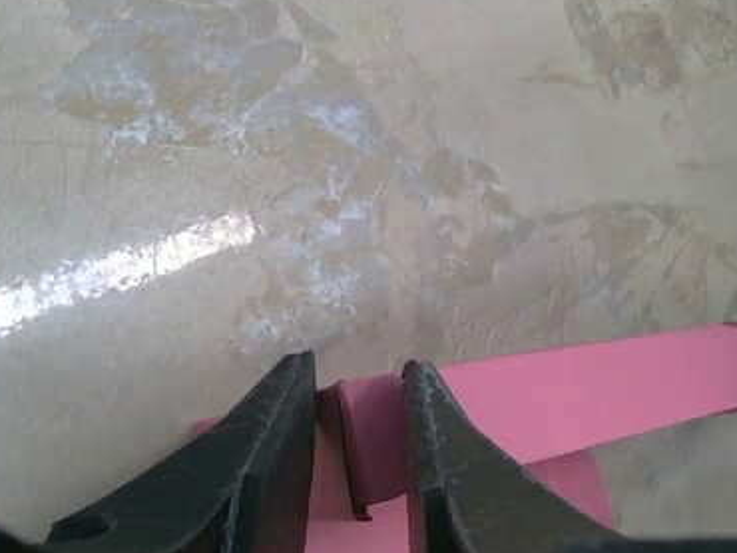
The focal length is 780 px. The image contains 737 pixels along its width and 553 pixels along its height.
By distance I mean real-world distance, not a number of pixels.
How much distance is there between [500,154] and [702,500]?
16.3 cm

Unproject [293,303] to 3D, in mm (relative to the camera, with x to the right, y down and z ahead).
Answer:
(-22, 8, 234)

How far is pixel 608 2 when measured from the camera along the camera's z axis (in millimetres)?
356

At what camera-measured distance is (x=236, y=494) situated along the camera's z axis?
85mm

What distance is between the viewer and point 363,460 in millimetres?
149

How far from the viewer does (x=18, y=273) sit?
0.639ft

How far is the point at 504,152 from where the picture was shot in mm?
296

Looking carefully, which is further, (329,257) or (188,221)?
(329,257)

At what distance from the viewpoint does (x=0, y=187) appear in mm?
197

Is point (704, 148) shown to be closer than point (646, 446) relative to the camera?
No

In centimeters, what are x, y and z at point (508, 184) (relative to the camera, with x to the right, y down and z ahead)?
(5.4, -3.5, 29.3)

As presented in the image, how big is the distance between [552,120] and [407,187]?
0.086m

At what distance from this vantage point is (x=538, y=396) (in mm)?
169

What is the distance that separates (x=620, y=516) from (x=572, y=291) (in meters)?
0.085

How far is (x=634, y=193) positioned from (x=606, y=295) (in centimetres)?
5.4

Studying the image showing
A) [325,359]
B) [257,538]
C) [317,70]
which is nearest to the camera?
[257,538]

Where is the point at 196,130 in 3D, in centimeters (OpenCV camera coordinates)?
(-5.0, -4.3, 22.9)

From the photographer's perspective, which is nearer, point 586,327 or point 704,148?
point 586,327

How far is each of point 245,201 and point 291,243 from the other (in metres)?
0.019

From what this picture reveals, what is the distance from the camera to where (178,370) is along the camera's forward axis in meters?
0.210

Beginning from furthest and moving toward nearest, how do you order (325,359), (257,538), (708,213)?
(708,213)
(325,359)
(257,538)

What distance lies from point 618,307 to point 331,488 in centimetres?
18.9

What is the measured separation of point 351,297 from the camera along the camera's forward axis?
9.63 inches
